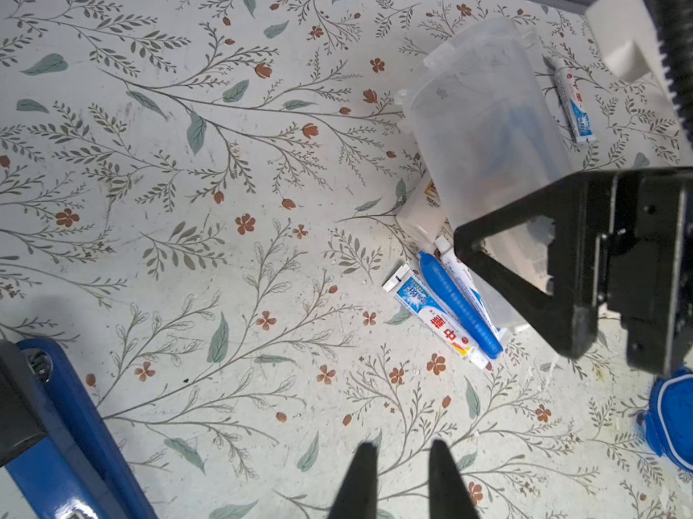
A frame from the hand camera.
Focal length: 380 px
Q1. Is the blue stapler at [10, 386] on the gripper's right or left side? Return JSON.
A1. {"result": "left"}

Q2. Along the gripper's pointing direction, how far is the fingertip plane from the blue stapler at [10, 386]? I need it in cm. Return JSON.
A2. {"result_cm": 9.2}

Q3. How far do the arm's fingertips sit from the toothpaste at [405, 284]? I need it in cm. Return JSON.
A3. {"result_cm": 23.9}

